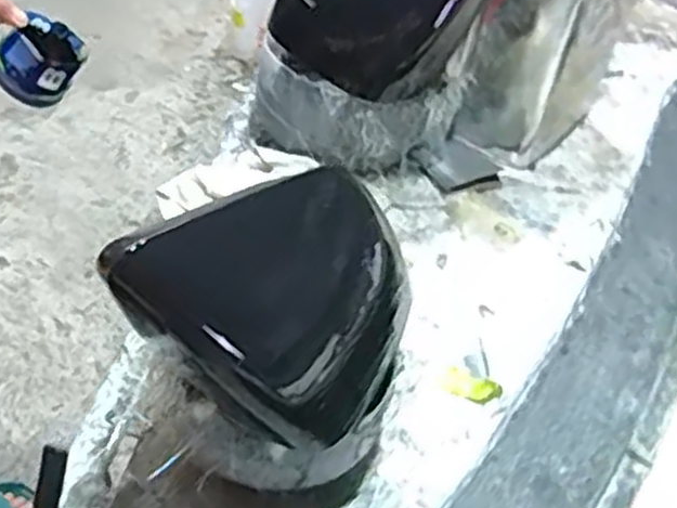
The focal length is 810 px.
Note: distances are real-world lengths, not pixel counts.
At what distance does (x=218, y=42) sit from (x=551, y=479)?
1985mm

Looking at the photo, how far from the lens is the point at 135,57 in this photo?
7.178 ft

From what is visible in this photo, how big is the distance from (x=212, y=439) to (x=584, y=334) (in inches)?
9.92

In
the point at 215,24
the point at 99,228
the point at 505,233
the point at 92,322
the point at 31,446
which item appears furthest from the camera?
the point at 215,24

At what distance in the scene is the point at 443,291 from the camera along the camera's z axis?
0.714m

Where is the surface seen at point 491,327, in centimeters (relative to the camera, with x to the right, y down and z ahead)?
(12.5, 6.1, 68.3)

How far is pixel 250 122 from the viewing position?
2.838 ft

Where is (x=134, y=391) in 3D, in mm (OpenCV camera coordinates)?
(-153, 103, 598)

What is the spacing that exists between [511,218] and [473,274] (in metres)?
0.092

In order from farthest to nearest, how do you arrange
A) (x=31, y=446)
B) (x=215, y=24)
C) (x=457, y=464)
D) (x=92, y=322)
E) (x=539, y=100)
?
1. (x=215, y=24)
2. (x=92, y=322)
3. (x=31, y=446)
4. (x=539, y=100)
5. (x=457, y=464)

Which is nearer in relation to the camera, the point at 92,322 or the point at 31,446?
the point at 31,446

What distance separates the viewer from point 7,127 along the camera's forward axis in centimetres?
191.8

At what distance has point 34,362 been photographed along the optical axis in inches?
57.99

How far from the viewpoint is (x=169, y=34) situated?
7.477 ft

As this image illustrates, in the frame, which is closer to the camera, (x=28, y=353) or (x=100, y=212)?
(x=28, y=353)

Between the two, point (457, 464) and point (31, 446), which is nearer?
point (457, 464)

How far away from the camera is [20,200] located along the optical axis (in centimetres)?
177.8

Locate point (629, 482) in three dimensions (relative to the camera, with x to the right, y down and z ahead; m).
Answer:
(0.183, 0.144, 0.522)

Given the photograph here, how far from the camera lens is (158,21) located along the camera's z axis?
2.364m

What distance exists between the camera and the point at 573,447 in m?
0.479

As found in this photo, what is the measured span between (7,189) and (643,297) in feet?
5.103

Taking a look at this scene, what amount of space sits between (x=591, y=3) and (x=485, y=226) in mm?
212

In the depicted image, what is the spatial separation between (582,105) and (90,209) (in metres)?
1.161
